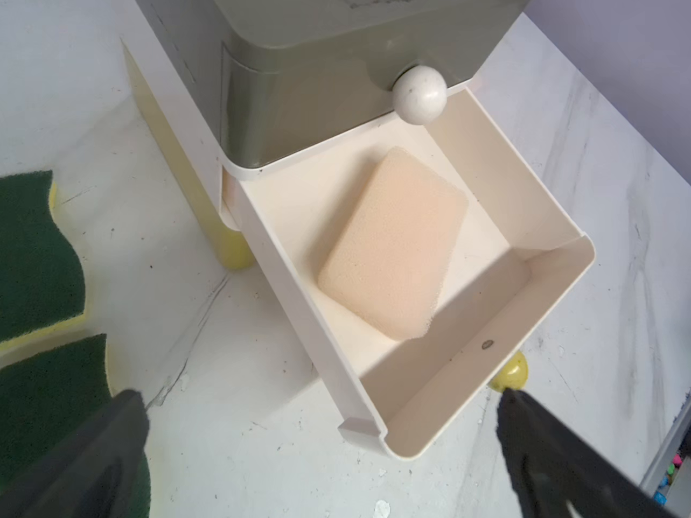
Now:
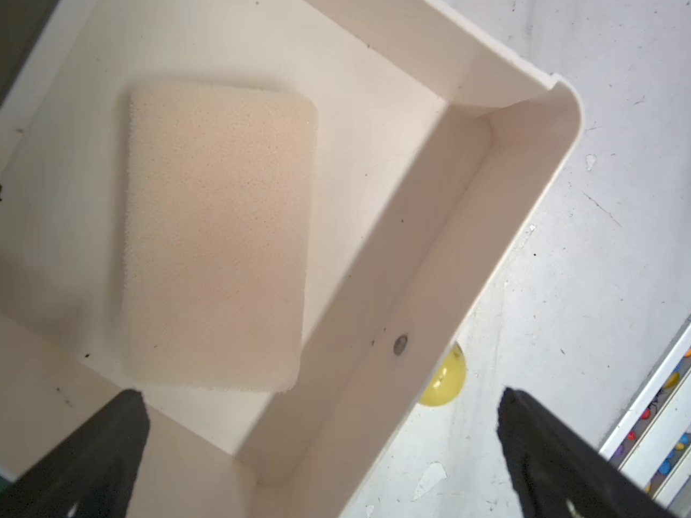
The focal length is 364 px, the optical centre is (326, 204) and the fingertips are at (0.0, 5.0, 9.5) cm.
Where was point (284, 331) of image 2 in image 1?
[425, 301]
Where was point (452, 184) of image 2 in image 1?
[508, 288]
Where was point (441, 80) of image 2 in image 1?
[513, 229]
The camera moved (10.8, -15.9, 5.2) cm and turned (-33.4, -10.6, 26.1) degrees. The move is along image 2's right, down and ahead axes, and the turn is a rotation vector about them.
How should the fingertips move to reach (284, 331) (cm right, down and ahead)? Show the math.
In image 1: (425, 301)
Lens distortion: small
Without the rotation = (425, 301) rotated by (33.4, 10.6, -26.1) degrees = (495, 8)
Parallax in y = 8 - 331 = -323 px
Pixels from centre = 8 - 204 = -196 px
Depth = (focal length * move down - pixels from centre * move ahead) / parallax = (364 * (-15.9) - (-196) * 5.2) / (-323) = (-5787.6 - (-1019.2)) / (-323) = -4768.4 / (-323) = 14.8 cm
Right of the camera ~ -1.7 cm
Down from the camera ~ 4.8 cm
Offset = (right, down, depth) - fingertips = (-1.7, 4.8, 14.8) - (0.0, 5.0, 9.5) = (-1.7, -0.2, 5.3) cm
Between the fingers? no
